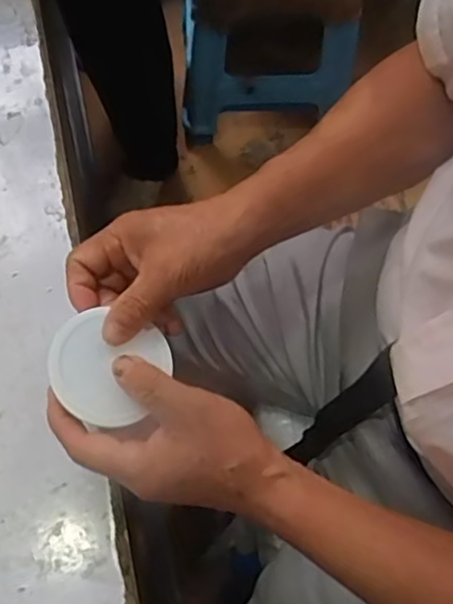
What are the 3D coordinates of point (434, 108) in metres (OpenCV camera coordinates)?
(0.138, -0.130, 0.417)

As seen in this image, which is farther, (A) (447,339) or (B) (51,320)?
(B) (51,320)

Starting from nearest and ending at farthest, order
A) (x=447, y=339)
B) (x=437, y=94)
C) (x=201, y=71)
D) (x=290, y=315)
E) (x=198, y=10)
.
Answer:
1. (x=447, y=339)
2. (x=437, y=94)
3. (x=290, y=315)
4. (x=198, y=10)
5. (x=201, y=71)

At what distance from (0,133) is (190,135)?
919mm

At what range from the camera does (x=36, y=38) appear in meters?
0.54

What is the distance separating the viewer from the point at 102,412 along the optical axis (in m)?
0.35

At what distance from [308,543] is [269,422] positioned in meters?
0.26

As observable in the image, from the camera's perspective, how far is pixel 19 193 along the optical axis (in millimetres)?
481

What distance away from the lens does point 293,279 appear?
1.823 feet

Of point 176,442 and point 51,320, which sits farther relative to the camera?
point 51,320

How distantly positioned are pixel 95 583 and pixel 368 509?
6.67 inches

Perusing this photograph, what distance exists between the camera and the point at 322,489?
13.83 inches

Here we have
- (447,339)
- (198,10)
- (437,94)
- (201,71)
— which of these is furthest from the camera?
(201,71)

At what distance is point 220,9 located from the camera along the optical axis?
3.545 feet

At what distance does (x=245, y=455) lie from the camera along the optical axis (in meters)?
0.34

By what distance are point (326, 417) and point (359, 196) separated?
16.4cm

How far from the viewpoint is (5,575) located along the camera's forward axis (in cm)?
38.7

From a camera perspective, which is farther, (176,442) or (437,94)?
(437,94)

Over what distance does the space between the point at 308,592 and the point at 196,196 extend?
39.17 inches

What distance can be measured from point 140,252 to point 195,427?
0.11 meters

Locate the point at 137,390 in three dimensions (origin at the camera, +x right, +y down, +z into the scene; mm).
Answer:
(-50, 49, 350)

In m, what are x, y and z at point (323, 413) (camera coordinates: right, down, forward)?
(0.071, 0.082, 0.481)

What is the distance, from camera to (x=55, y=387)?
35.8 centimetres
